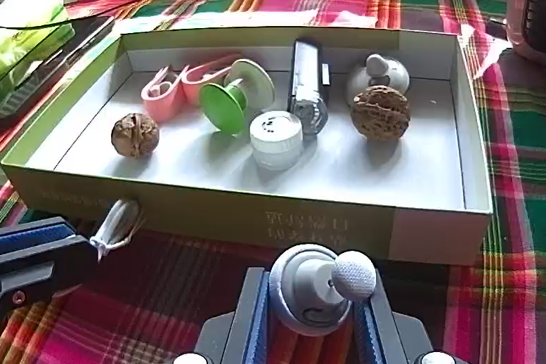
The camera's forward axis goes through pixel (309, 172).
What would the coordinates of the small grey-white round gadget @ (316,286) be in the camera's reference frame (x forward, y left, z up), in cm?
(10.9, -0.2, -2.9)
